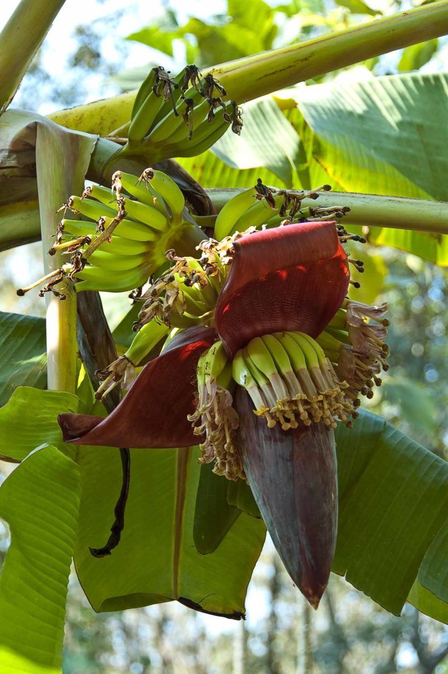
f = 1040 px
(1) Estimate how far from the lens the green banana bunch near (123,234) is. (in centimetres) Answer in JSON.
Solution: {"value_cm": 99.9}
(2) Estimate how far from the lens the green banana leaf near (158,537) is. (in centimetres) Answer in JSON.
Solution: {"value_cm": 120.1}
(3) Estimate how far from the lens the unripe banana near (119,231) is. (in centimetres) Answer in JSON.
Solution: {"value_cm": 99.5}
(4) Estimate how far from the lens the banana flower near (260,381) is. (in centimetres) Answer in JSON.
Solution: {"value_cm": 89.8}
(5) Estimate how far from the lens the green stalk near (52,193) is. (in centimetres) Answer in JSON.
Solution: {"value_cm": 107.8}
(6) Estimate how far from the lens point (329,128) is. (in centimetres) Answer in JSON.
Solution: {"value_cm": 139.4}
